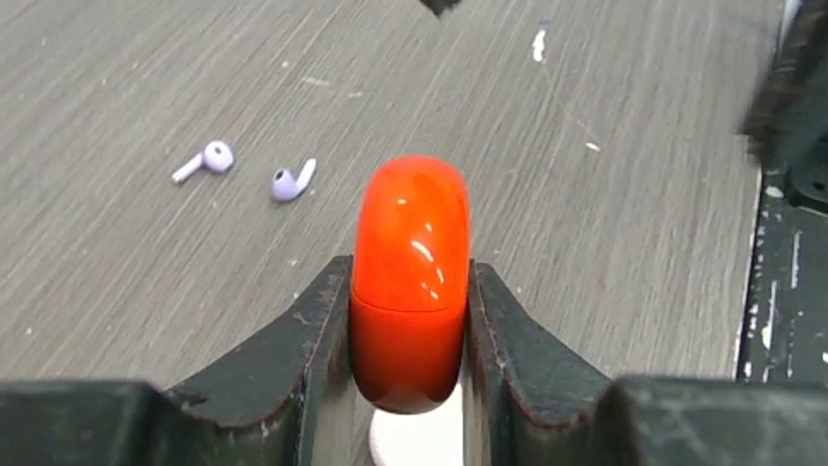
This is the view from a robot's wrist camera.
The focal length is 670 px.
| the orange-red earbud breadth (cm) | 2 |
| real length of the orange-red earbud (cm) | 5 |
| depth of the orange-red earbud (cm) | 11 |
